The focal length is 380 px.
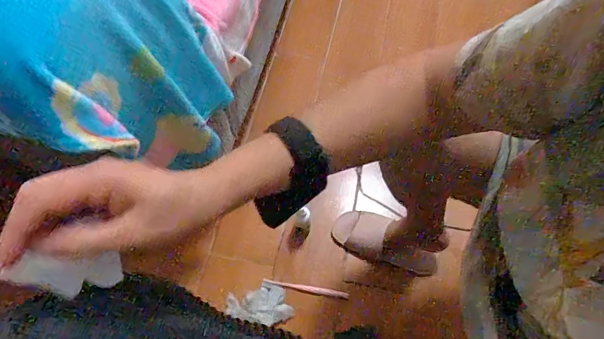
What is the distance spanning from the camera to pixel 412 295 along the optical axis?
2.660ft

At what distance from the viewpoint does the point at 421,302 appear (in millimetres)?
795

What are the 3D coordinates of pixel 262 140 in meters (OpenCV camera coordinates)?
(-0.032, -0.023, 0.311)

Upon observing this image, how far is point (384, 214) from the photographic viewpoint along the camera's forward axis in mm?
890

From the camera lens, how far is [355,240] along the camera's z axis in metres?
0.88

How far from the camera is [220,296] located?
833mm

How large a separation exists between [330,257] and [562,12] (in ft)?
2.42

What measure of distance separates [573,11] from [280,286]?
746 mm

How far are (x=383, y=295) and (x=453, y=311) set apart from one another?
5.68 inches

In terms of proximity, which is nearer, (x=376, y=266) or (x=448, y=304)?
(x=448, y=304)

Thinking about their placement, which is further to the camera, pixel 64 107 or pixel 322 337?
pixel 322 337

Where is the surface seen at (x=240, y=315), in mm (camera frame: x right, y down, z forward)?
(-129, 308, 807)

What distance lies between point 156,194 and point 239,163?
75 millimetres

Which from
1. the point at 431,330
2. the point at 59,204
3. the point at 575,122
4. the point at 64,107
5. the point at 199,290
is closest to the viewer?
the point at 59,204

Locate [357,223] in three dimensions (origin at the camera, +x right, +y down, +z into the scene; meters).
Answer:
(0.133, 0.129, 0.900)

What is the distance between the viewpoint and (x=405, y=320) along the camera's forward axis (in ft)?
2.56

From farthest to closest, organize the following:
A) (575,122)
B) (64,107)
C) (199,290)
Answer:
1. (199,290)
2. (64,107)
3. (575,122)

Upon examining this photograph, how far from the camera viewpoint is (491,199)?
428 mm

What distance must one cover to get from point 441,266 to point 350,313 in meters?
0.22

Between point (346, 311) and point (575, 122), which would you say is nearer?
point (575, 122)

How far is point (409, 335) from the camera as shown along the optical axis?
761 millimetres

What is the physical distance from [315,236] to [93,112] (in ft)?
1.96

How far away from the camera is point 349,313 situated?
0.80 metres
